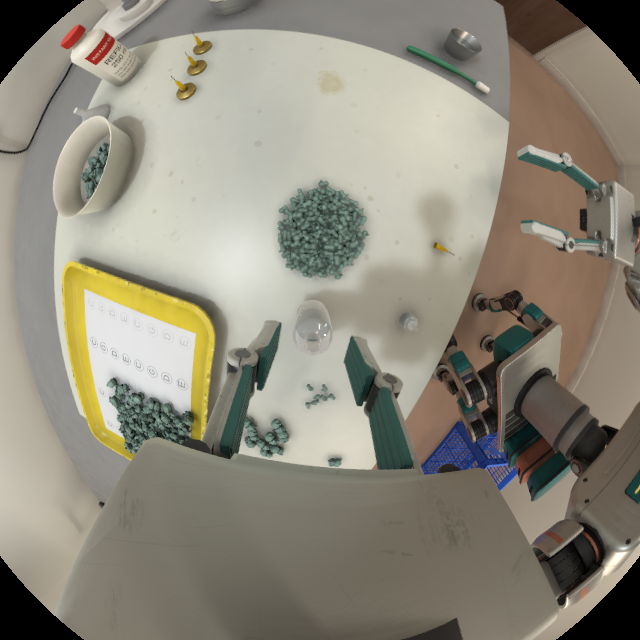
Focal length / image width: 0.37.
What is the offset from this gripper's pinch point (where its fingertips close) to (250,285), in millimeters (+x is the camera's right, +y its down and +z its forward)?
(-68, -60, 72)

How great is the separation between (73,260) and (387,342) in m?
0.467

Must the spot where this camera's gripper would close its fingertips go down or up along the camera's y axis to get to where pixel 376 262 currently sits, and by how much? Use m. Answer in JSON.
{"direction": "up", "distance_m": 0.083}

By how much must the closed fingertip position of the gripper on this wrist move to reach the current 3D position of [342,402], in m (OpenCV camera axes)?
(0.033, 0.082, 0.124)

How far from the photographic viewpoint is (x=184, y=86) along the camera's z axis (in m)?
0.147

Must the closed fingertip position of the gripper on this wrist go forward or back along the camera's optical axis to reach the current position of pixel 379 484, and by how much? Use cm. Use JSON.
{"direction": "back", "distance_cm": 12.5}

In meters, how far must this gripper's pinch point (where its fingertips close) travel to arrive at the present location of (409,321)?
0.124

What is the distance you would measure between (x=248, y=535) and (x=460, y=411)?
1002mm

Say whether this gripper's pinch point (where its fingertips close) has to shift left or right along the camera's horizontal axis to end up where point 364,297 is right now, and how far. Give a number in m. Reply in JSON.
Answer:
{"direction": "right", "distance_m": 0.052}

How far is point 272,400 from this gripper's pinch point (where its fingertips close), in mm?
154

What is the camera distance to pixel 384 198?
0.216 m

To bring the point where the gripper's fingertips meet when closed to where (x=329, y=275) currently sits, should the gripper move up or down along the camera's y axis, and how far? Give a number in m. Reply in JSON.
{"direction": "up", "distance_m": 0.069}

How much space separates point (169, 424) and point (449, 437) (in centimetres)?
160.8

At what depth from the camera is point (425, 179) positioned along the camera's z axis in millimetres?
209

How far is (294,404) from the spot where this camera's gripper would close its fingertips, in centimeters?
15.2

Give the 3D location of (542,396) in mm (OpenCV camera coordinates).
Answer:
(661, 227, 467)

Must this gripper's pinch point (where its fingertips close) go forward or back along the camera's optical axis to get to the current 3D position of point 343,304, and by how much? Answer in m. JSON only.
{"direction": "forward", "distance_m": 0.081}

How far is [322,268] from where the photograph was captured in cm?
23.6

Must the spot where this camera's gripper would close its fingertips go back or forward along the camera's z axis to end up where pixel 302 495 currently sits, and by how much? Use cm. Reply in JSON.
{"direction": "back", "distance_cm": 13.1}

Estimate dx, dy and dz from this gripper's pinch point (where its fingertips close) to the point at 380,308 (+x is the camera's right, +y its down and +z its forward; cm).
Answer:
(7.0, -3.6, 8.4)
